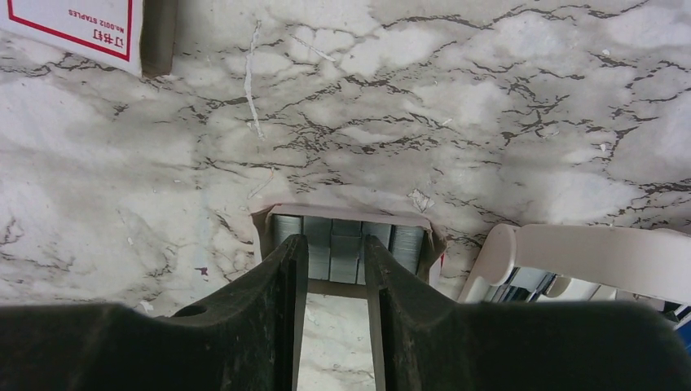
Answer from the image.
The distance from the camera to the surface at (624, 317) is 33 millimetres.
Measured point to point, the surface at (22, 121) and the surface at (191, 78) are 82 millimetres apart.
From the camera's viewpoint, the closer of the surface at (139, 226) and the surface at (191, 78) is the surface at (191, 78).
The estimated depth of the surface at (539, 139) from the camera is 136 millimetres.
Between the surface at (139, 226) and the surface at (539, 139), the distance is 183 millimetres.
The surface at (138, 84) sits 139 millimetres from the camera.
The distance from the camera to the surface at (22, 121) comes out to 151 millimetres.
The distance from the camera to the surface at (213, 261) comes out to 176 millimetres.
